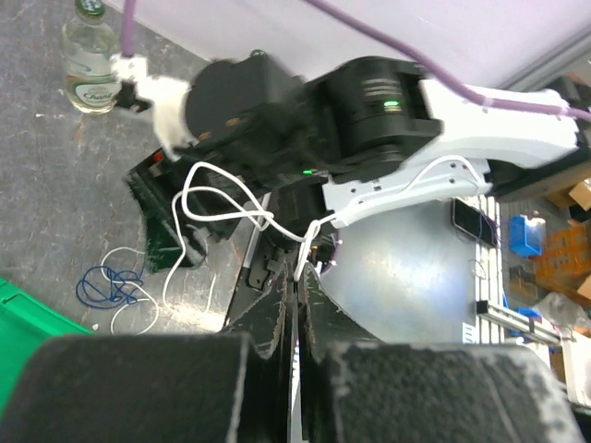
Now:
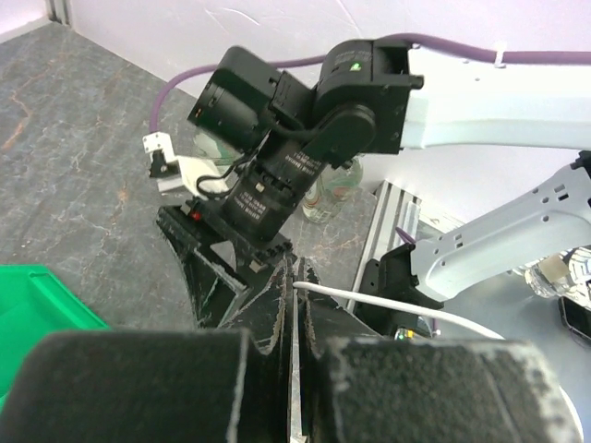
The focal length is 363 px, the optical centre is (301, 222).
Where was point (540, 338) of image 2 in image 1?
[431, 237]
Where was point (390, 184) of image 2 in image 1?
hidden
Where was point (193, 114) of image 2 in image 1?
moved
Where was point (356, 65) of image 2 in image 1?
moved
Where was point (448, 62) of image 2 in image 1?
moved
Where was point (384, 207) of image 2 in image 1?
hidden
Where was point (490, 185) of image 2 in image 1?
hidden
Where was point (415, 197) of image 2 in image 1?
hidden
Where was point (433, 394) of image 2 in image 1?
on the gripper
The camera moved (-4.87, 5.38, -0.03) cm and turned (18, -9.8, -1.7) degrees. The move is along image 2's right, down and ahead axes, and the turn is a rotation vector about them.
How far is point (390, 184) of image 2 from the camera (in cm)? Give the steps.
Match in image 1: hidden, so can't triangulate
Depth by eye ≈ 75.4 cm
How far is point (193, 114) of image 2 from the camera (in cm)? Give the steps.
Match in image 1: it moved, so can't triangulate
Depth by eye ≈ 27.3 cm
